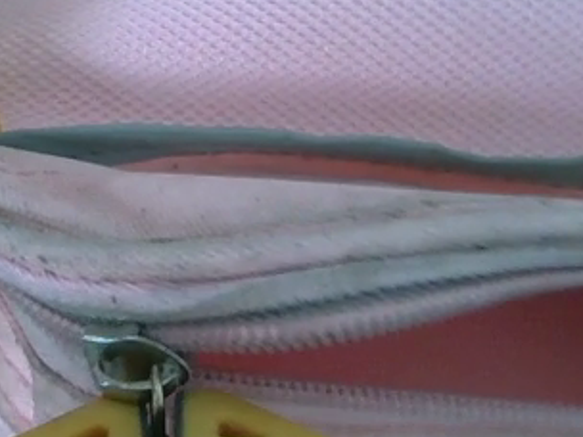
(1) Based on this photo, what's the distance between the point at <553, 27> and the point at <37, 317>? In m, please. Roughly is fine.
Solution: 0.11 m
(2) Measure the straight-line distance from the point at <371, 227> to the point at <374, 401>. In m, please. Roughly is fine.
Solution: 0.04 m
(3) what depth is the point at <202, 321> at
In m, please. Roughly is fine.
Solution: 0.09 m
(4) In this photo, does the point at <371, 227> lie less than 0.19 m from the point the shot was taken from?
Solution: yes
